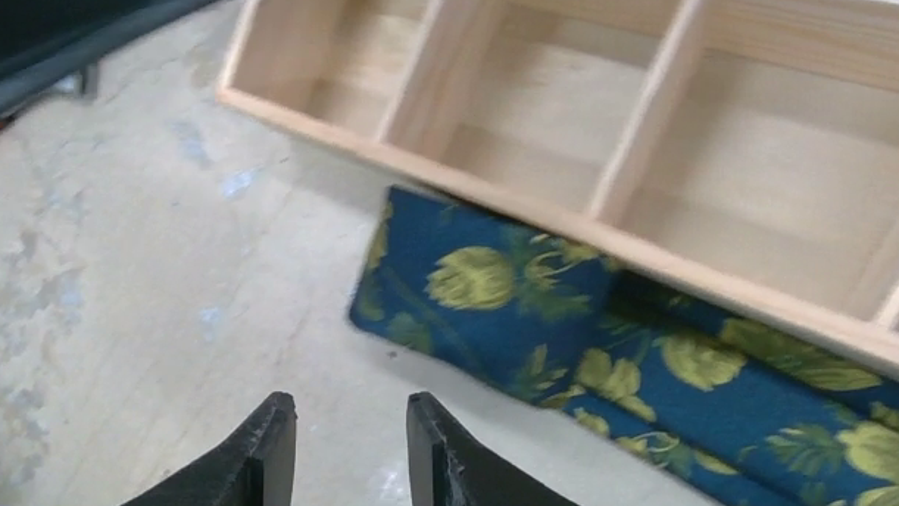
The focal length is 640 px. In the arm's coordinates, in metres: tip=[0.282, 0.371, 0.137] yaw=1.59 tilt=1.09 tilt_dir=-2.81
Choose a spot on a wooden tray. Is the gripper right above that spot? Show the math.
Wooden tray: pixel (709, 121)
Spot straight below the gripper: (504, 404)
Offset right in the image: about 0.077 m
Offset up in the image: about 0.096 m
Image right, in the arm's axes = (cos(yaw), sin(yaw)) = (cos(1.59), sin(1.59)) = (-0.019, 1.000)
Image up, in the arm's axes = (-sin(yaw), cos(yaw)) = (-1.000, -0.019)
Move = offset right * image right + offset up * image up = 0.077 * (-0.019, 1.000) + 0.096 * (-1.000, -0.019) = (-0.097, 0.075) m
Target = tip + move = (0.282, 0.371) + (-0.097, 0.075) = (0.185, 0.446) m
Length of the move = sqrt((-0.097)^2 + 0.075^2) = 0.123 m
Lined up (within 0.02 m)? 0.123 >= 0.02, so no
